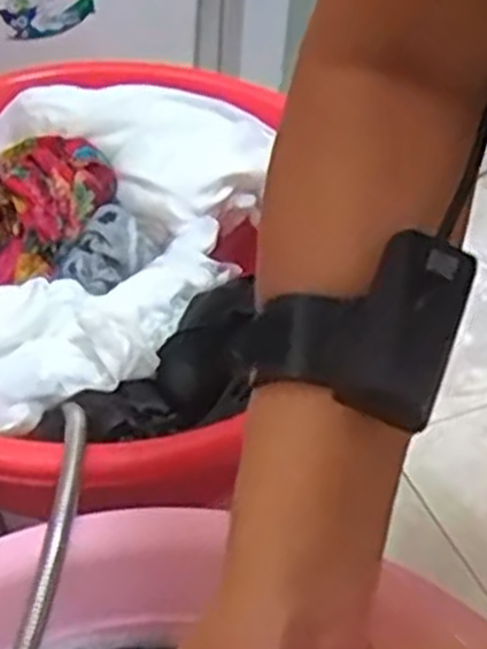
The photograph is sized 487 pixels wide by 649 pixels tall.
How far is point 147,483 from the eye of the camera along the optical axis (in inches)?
21.70

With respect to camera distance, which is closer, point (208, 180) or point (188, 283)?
point (188, 283)

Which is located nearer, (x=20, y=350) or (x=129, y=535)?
(x=129, y=535)

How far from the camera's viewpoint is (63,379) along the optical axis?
60.8 cm

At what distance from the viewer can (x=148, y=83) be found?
0.820 m

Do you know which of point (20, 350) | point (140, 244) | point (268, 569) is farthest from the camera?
point (140, 244)

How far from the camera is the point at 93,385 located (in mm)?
606

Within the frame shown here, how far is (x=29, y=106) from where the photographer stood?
31.66 inches

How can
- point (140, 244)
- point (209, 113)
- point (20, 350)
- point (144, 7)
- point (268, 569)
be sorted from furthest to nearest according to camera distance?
point (144, 7) → point (209, 113) → point (140, 244) → point (20, 350) → point (268, 569)

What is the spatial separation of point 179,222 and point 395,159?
386 millimetres

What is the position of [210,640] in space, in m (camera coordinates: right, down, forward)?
(-0.013, 0.116, 0.339)

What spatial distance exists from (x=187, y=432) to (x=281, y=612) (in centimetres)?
23.3

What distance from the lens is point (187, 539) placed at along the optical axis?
1.711ft

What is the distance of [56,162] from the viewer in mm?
742

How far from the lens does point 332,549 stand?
0.345m

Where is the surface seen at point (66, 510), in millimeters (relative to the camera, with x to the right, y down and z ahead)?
(-99, 103, 498)

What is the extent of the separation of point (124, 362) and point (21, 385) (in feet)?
0.236

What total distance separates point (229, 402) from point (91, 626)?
167mm

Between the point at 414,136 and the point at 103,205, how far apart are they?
40.8 centimetres

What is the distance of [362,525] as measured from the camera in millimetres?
353

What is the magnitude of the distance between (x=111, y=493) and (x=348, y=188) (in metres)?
0.265

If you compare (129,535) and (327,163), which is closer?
(327,163)

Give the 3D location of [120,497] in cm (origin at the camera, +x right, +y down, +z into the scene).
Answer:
(-7.5, 10.5, 54.5)
